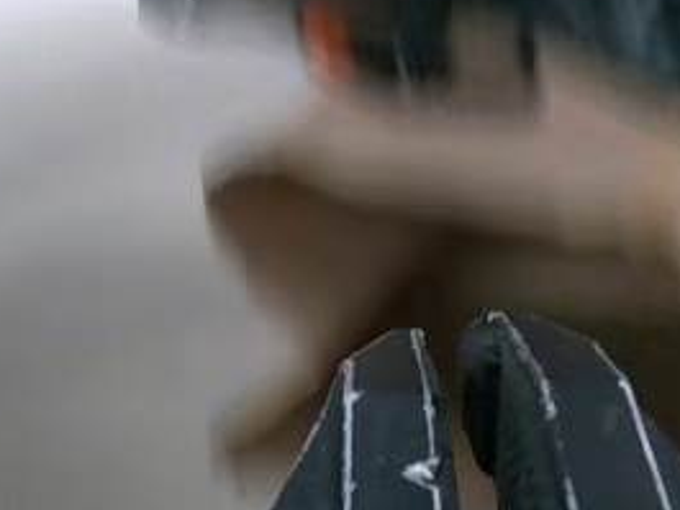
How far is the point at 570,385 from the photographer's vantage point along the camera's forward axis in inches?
3.04

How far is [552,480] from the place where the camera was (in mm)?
68

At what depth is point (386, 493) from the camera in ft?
0.22

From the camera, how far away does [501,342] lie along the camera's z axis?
89 mm

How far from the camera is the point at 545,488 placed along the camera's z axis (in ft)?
0.23

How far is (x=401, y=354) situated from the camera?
0.283 ft

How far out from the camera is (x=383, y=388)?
79 mm

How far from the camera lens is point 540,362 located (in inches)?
3.20

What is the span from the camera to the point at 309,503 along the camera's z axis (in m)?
0.07
